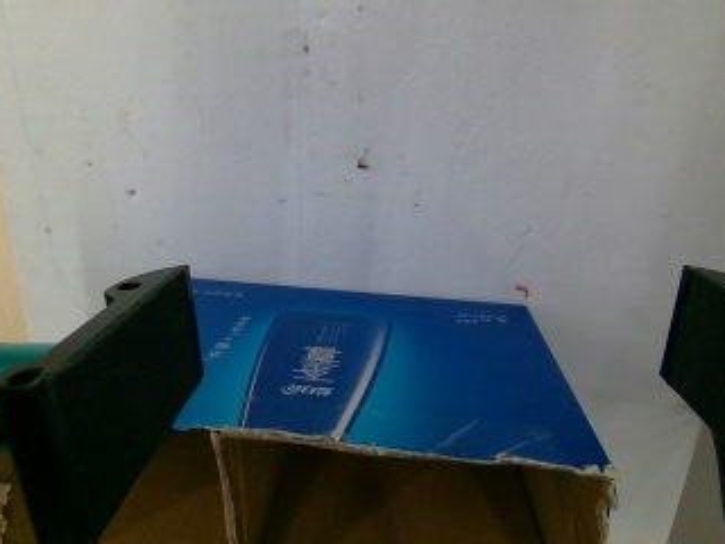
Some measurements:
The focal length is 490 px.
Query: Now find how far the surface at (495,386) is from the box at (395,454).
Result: 6.9cm
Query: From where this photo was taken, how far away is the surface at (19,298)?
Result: 36.3cm
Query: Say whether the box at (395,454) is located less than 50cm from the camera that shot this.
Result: yep
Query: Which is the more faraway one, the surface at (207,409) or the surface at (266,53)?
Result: the surface at (266,53)
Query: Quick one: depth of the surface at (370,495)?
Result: 28.9cm
